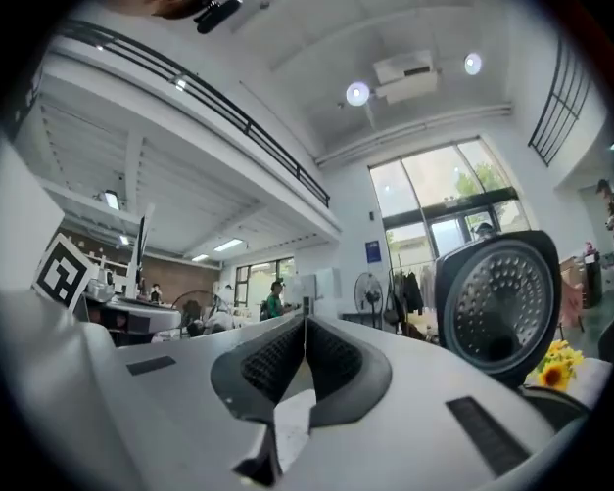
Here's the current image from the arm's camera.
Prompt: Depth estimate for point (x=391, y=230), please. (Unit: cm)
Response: The depth is 308.9 cm.

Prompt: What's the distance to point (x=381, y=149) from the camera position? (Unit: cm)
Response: Close to 335.7 cm.

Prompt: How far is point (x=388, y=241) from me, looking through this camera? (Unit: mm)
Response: Roughly 3062 mm from the viewpoint.

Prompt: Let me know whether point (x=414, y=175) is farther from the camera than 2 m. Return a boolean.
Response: True

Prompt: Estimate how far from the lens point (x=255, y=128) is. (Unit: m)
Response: Estimated at 2.091 m.

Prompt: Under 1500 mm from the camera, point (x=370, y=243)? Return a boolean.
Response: False

